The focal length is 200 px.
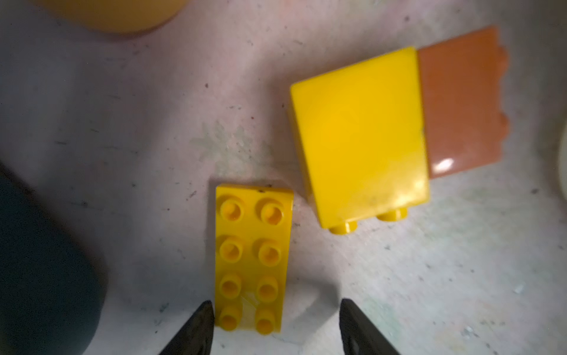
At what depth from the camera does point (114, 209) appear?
3.53 inches

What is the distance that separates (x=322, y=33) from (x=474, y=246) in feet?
0.358

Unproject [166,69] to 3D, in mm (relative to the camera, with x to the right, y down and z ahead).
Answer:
(-43, -44, 77)

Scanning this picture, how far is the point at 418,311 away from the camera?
99 mm

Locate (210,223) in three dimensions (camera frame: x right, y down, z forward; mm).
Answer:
(-30, 14, 90)

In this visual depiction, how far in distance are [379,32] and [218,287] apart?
0.113 m

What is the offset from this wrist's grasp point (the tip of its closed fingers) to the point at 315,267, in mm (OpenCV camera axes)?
(19, -17, 1)

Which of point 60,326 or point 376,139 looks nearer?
point 376,139

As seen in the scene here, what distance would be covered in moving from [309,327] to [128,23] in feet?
0.456

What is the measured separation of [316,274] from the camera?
0.095 m

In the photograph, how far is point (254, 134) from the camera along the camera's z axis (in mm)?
82

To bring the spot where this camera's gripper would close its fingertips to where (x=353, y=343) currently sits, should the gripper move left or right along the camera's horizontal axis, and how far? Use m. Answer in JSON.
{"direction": "right", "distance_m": 0.030}

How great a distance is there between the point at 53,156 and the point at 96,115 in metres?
0.027

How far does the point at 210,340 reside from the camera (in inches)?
3.36

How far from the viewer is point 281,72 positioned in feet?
0.250

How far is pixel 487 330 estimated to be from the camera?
101 mm

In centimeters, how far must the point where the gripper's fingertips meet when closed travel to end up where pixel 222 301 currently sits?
2.5

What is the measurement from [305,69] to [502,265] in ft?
0.403

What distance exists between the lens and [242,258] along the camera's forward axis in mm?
83

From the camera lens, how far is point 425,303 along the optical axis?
3.86 inches

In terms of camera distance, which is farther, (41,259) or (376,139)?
(41,259)

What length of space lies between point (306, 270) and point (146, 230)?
0.076 metres

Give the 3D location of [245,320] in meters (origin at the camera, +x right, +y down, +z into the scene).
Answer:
(-0.014, 0.055, 0.090)

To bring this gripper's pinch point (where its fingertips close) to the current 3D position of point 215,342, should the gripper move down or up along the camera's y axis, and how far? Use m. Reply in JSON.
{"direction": "down", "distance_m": 0.024}

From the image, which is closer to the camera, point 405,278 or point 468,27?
point 468,27
